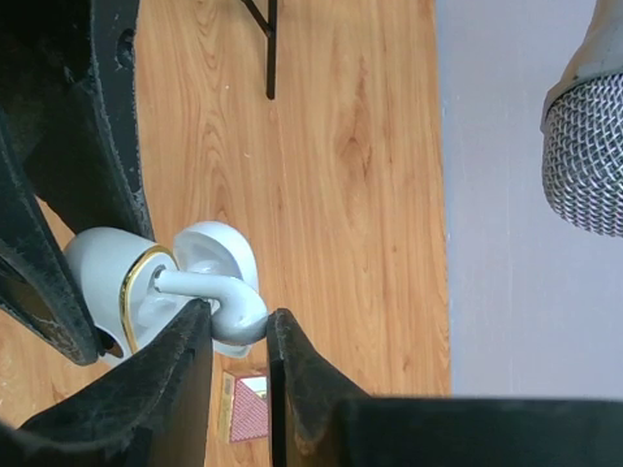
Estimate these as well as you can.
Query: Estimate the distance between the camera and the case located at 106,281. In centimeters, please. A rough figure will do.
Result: ~13 cm.
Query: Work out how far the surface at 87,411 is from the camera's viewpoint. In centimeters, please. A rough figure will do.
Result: ~7 cm.
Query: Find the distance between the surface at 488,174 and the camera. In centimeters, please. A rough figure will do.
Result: ~69 cm.
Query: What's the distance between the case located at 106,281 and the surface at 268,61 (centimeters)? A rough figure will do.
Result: ~42 cm.
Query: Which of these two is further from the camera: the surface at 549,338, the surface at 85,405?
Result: The surface at 549,338.
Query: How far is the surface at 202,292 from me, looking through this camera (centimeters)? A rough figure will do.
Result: ~14 cm.
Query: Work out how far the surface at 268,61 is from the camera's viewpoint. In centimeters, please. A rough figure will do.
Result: ~51 cm.
